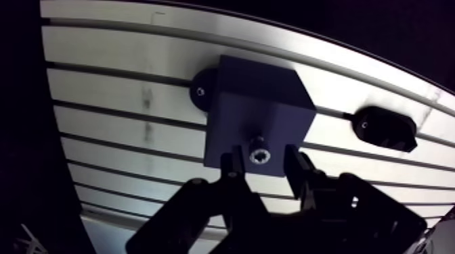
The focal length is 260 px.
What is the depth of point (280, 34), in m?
0.22
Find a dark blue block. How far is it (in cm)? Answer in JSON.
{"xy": [261, 101], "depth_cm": 18.1}
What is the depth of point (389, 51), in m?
0.22
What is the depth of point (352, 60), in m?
0.23
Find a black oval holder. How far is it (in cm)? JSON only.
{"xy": [384, 127], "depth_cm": 25.0}
